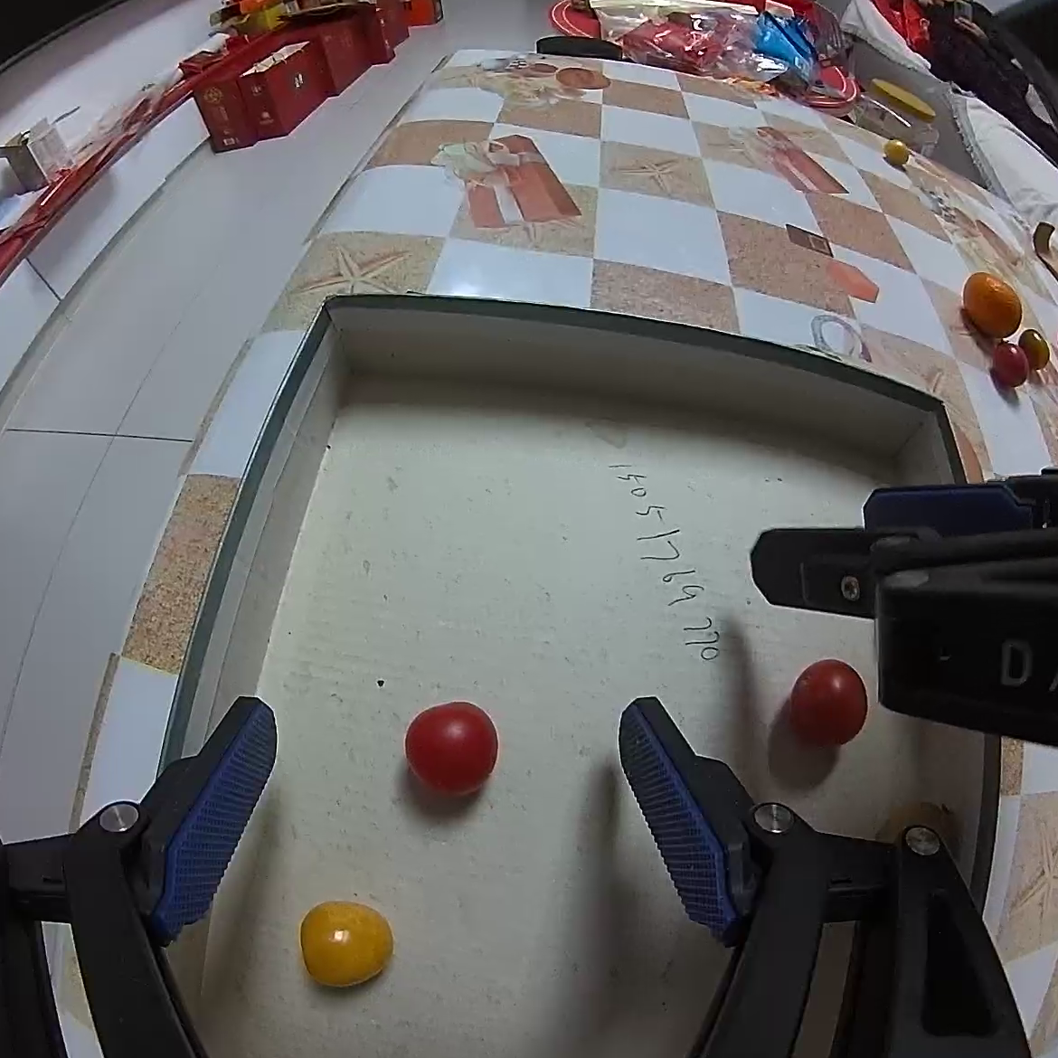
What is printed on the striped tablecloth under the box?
The tablecloth is checkered rather than striped, and it has pictures such as starfish on it.
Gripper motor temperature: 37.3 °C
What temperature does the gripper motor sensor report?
37.3 °C
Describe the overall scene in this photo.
A black gripper with blue ridged pads reaches over a shallow, pale-lined box holding small red and yellow fruits. The box sits on a table with a checkered, patterned cover, where a few more fruits lie off to the right. Red boxes and plastic-wrapped items can be seen in the background.
How much distance lies between the shallow white box @ (623, 346) and the red tomato @ (451, 746), point to point? Give it in centimetres.
12.2 cm
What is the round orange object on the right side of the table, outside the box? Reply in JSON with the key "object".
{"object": "orange (citrus fruit)"}
Measure the width of the red tomato @ (451, 746) from the image. Give it in centimetres.
2.1 cm
